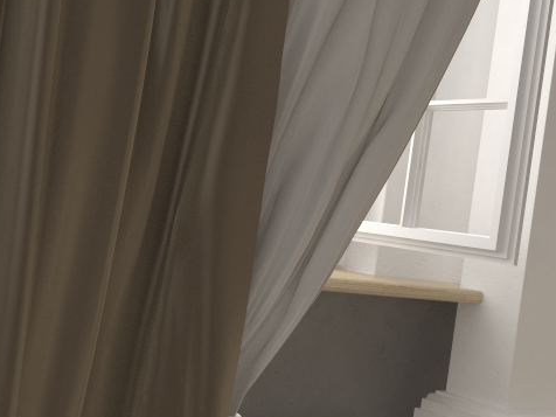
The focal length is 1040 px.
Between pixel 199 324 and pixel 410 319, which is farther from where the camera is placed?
pixel 410 319

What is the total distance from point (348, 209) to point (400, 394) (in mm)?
1175

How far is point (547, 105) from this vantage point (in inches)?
91.4

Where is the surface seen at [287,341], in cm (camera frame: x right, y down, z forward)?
(2, 31, 241)

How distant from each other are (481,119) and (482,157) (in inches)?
10.5

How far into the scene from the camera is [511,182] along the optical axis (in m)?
2.00

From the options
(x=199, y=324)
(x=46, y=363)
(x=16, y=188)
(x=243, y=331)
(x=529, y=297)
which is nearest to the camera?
(x=16, y=188)

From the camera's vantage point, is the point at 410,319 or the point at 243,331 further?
the point at 410,319

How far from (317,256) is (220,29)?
36cm

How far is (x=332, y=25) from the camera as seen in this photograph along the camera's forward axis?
1.54 meters

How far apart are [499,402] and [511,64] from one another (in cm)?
79

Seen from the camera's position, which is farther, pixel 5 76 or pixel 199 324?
pixel 199 324

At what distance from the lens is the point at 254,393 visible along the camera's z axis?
236cm

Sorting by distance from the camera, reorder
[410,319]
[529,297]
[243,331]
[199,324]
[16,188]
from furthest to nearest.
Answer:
[410,319] → [529,297] → [243,331] → [199,324] → [16,188]

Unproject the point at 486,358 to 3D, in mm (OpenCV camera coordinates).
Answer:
(487, 350, 2383)

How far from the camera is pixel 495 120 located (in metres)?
2.45

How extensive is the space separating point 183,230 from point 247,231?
0.08m

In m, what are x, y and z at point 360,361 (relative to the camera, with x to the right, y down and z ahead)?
(0.20, 0.38, 2.53)

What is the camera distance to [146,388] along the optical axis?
1376 millimetres

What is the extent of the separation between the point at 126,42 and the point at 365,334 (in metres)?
1.42

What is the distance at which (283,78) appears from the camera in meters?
1.53

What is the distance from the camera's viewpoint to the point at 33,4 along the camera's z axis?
3.88 ft

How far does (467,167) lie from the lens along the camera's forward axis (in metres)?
2.69
